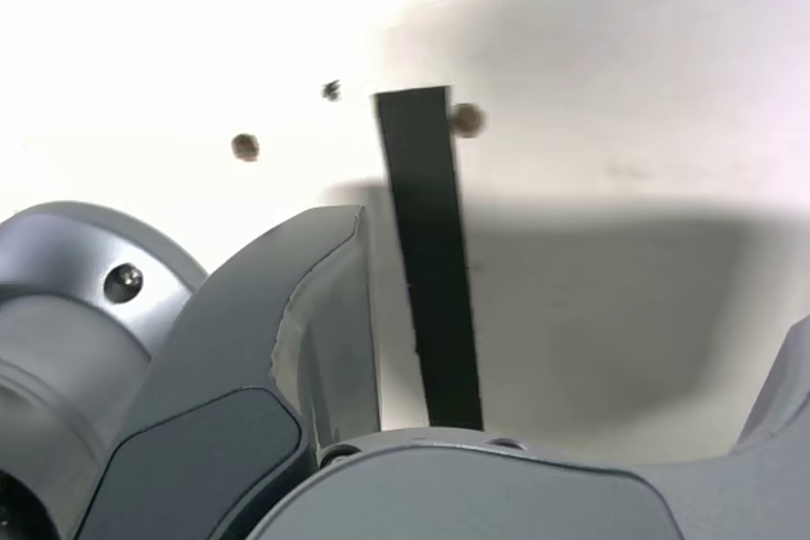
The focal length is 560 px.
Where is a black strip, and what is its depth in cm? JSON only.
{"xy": [411, 115], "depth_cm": 14.8}
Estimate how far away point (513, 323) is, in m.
0.18
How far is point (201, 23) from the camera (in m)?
0.15
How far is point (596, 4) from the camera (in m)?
0.13
